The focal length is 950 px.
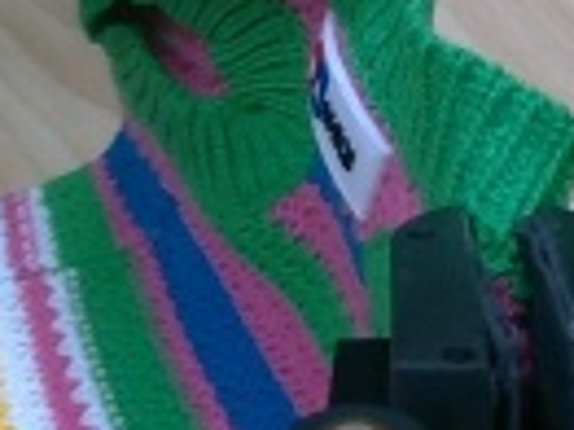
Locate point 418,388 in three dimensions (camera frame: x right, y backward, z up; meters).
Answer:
(0.011, -0.076, -0.014)

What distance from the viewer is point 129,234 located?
9.30 inches

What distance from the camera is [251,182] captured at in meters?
0.19

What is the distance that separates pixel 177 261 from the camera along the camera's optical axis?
22.7 cm

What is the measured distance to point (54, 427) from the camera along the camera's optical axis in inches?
8.05

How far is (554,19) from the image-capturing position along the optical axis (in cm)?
30.4

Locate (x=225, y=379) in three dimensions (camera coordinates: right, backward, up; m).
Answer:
(-0.012, -0.207, -0.035)

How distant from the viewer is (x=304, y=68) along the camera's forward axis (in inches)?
6.48

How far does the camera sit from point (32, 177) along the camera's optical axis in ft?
0.84

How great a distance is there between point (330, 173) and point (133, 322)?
8.3 cm

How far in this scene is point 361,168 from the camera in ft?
0.46

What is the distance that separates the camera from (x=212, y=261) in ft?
0.72

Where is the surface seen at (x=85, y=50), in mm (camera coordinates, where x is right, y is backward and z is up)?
(-58, -290, 48)

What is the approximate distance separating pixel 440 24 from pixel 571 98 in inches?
1.97

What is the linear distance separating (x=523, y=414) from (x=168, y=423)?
12.8 cm
